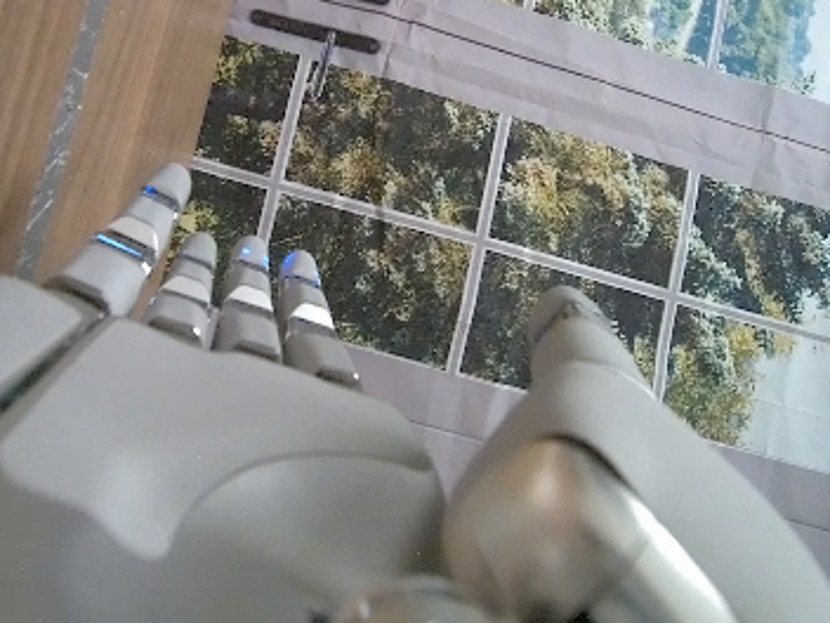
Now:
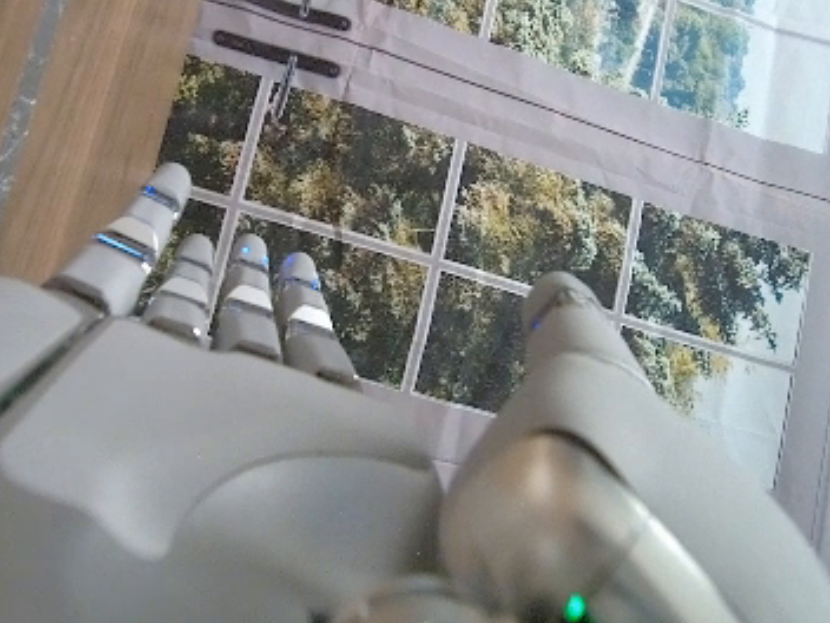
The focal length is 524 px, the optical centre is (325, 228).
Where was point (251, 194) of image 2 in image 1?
[291, 175]
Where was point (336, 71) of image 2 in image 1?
[375, 47]
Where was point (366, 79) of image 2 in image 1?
[406, 54]
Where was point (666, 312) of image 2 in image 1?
[725, 290]
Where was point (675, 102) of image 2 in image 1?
[734, 69]
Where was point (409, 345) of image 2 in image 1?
[453, 326]
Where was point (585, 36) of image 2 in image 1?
[636, 2]
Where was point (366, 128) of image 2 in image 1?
[407, 105]
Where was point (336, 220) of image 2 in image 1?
[377, 199]
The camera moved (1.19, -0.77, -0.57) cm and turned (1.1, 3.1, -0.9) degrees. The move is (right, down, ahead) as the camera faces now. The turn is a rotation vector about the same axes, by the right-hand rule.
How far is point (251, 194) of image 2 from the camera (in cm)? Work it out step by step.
Match in image 1: (291, 175)
Lens distortion: small
Corrected for the turn = (291, 175) rotated by (-1.1, -3.1, 0.9) degrees = (263, 184)
Shift in x = 263 − 251 = 12 px
Pixels from centre = 263 − 325 = -62 px
Depth = (focal length × move right − pixels from centre × move ahead) ÷ shift = (524 × 1.19 − (-62) × (-0.57)) ÷ 12 = (623.56 − 35.34) ÷ 12 = 588.22 ÷ 12 = 49.0 cm
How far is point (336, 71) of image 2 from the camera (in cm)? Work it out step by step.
Match in image 1: (375, 47)
Lens distortion: small, but non-square pixels can throw off triangulation
Estimated depth ≈ 51.3 cm
